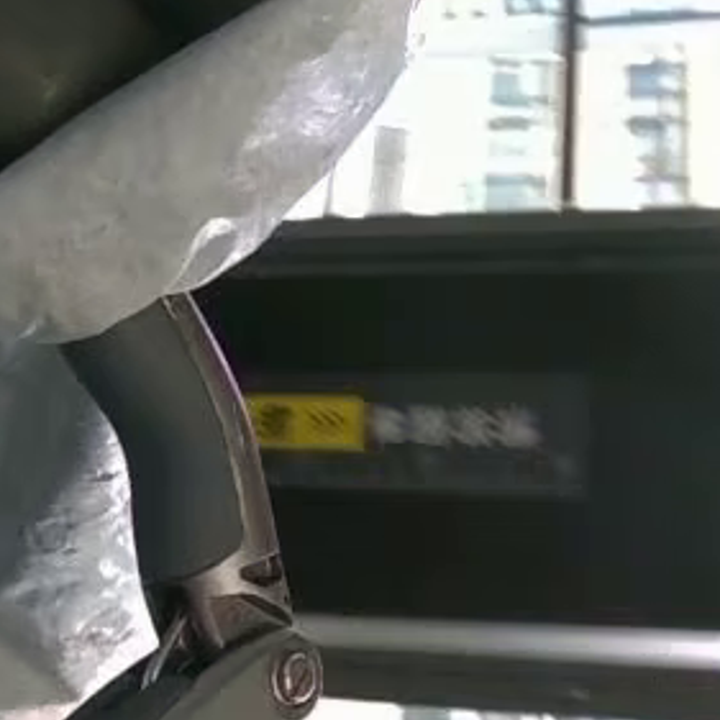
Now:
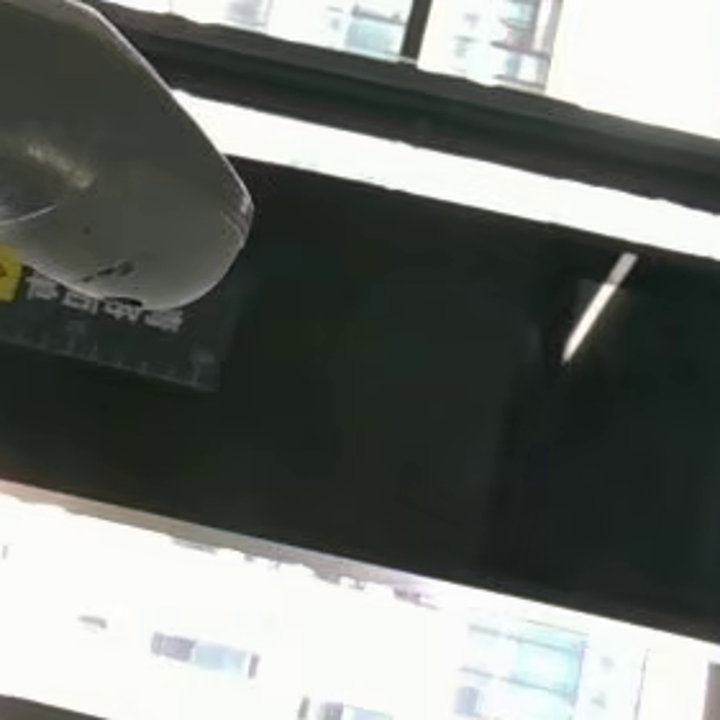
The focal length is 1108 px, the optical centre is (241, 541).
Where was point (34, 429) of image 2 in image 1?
[401, 563]
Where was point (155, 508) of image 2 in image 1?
[541, 620]
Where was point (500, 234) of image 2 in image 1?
out of view
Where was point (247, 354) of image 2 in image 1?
[601, 456]
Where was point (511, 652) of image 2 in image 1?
out of view
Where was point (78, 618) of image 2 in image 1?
out of view
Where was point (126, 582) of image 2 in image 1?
out of view
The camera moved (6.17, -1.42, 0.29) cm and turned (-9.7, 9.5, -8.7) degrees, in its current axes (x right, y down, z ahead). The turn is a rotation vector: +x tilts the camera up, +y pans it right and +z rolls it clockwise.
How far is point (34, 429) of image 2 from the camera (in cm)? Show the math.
In image 1: (401, 563)
Lens distortion: small
Corrected for the turn = (401, 563) rotated by (9.7, -9.5, 8.7) degrees = (226, 385)
Disparity in x = 226 - 34 = 192 px
Pixels from centre = 226 - 241 = -15 px
Depth = (focal length × move right - pixels from centre × move ahead) / disparity = (1108 × 6.17 - (-15) × 0.29) / 192 = (6836.36 - (-4.35)) / 192 = 6840.71 / 192 = 35.6 cm
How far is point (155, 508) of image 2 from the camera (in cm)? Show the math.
In image 1: (541, 620)
Lens distortion: small
Corrected for the turn = (541, 620) rotated by (9.7, -9.5, 8.7) degrees = (350, 462)
Disparity in x = 350 - 155 = 195 px
Pixels from centre = 350 - 241 = 109 px
Depth = (focal length × move right - pixels from centre × move ahead) / disparity = (1108 × 6.17 - 109 × 0.29) / 195 = (6836.36 - 31.61) / 195 = 6804.75 / 195 = 34.9 cm
